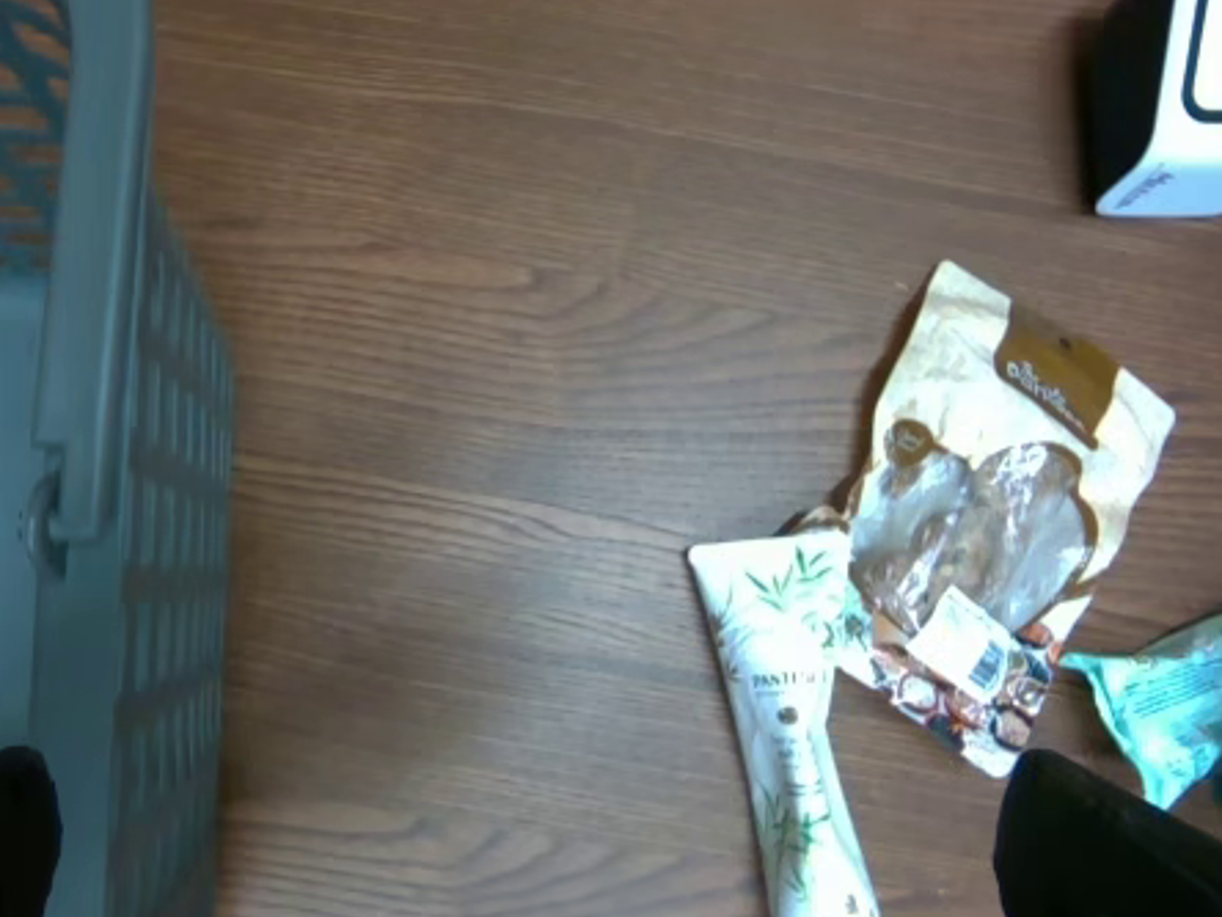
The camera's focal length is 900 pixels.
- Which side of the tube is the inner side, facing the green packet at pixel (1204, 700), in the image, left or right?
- right
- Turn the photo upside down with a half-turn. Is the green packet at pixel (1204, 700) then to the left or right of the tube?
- left
